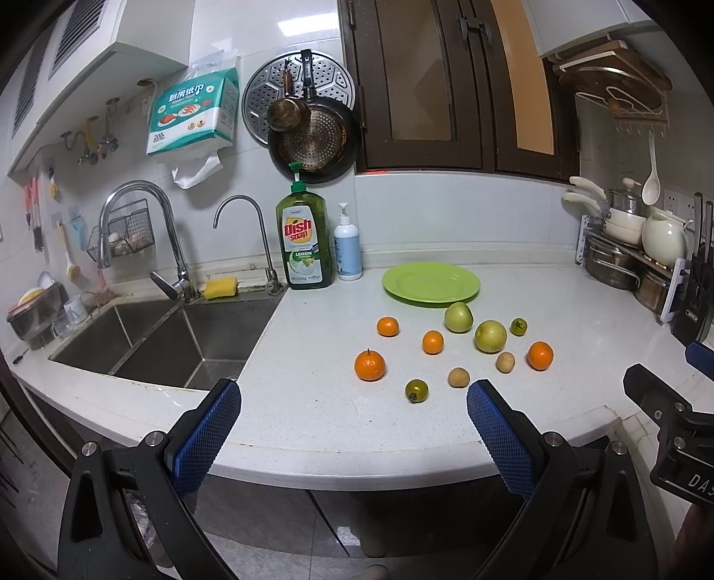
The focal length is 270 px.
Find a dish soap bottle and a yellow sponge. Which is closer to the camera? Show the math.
Dish soap bottle: pixel (301, 214), depth ≈ 56.1 cm
Yellow sponge: pixel (226, 287), depth ≈ 68.9 cm
Comparison: 56.1 < 68.9
Closer to the camera: dish soap bottle
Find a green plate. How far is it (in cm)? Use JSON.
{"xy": [432, 283], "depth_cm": 61.2}
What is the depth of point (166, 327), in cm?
60.8
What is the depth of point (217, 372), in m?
0.715
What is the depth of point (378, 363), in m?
0.350
